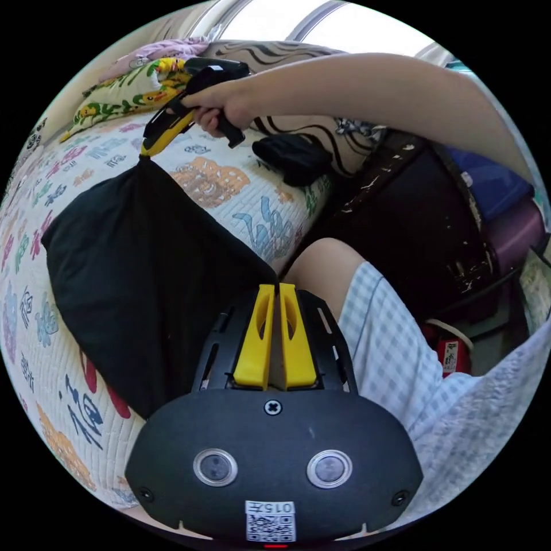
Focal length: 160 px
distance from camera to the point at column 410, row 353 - 4.2 inches.
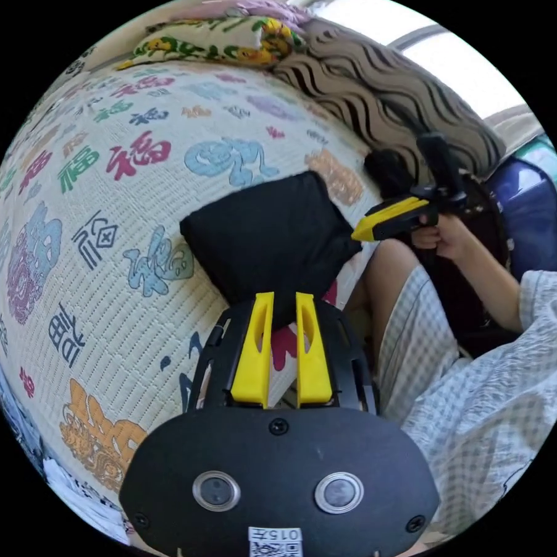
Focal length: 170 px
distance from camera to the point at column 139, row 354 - 6.3 inches.
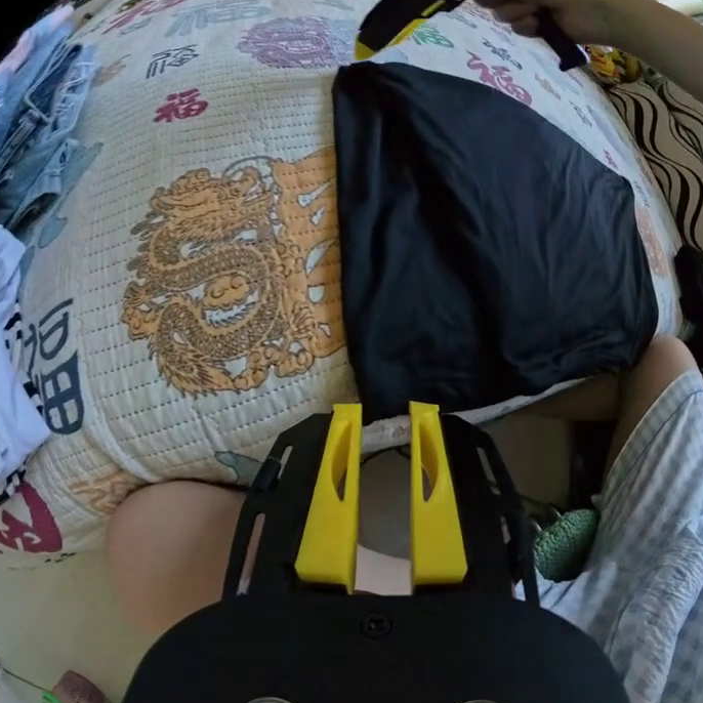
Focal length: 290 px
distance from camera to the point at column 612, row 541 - 8.6 inches.
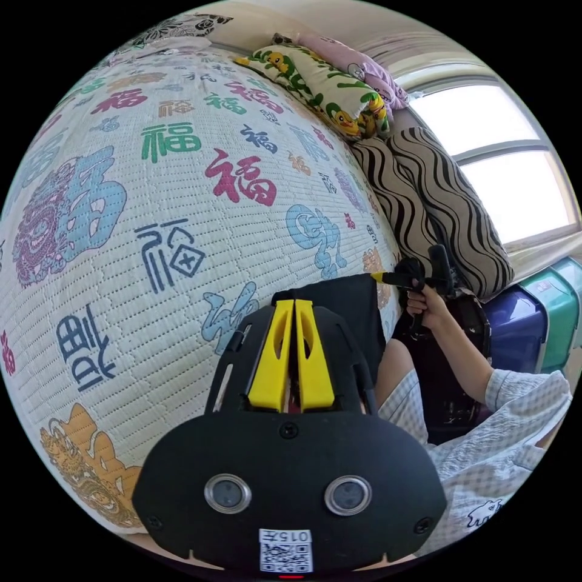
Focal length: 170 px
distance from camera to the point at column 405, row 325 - 28.0 inches.
